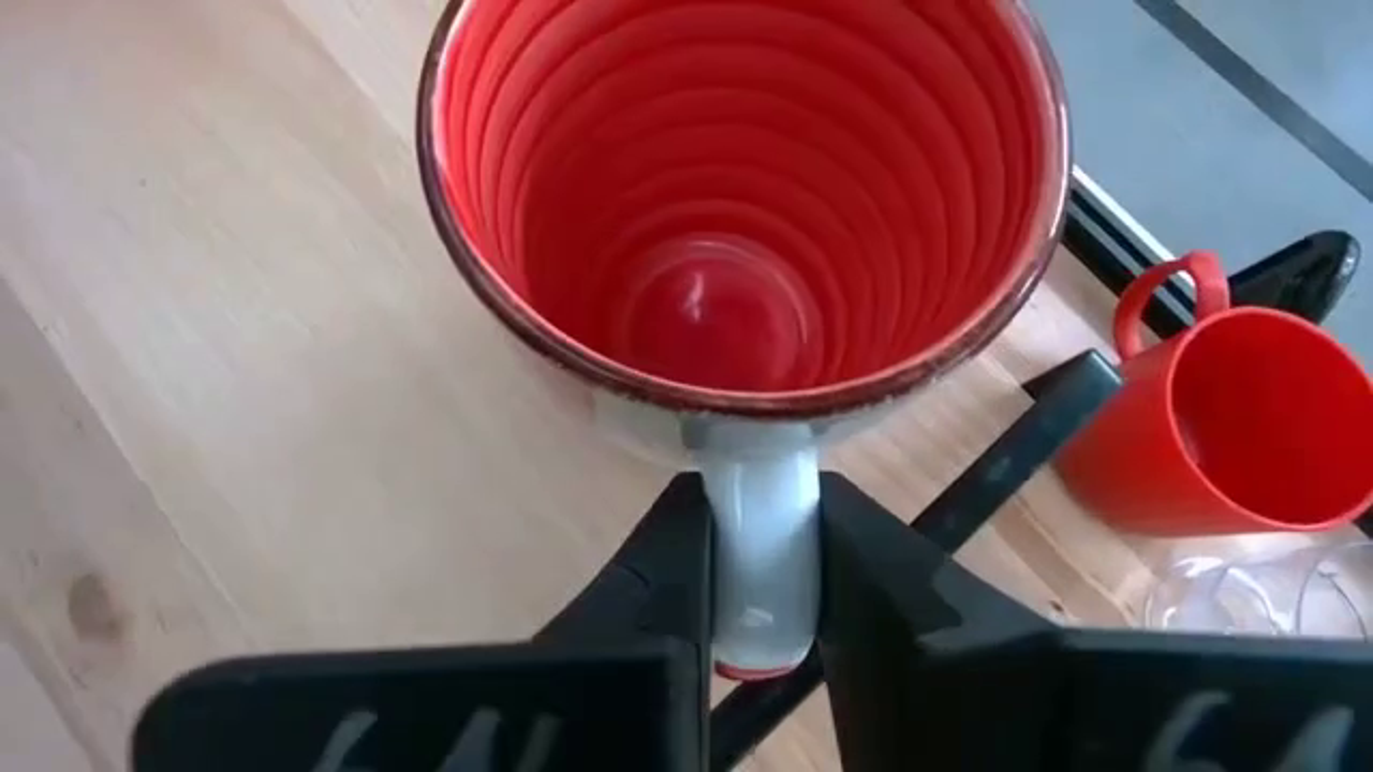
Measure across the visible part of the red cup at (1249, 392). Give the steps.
Actual size ≈ 9.4 cm
Edge pixels: (1194, 534), (1280, 314)
Apparent size = √((1280 − 1194)² + (534 − 314)²) = 236 px
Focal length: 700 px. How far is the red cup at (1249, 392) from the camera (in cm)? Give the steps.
Distance = focal length × actual size / apparent size = 700 × 9.4 / 236 = 27.9 cm
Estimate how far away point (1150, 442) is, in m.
0.269
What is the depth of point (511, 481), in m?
0.191
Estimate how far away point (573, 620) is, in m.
0.063
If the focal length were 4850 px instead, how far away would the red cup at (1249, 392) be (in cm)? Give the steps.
Distance = focal length × actual size / apparent size = 4850 × 9.4 / 236 = 193.2 cm
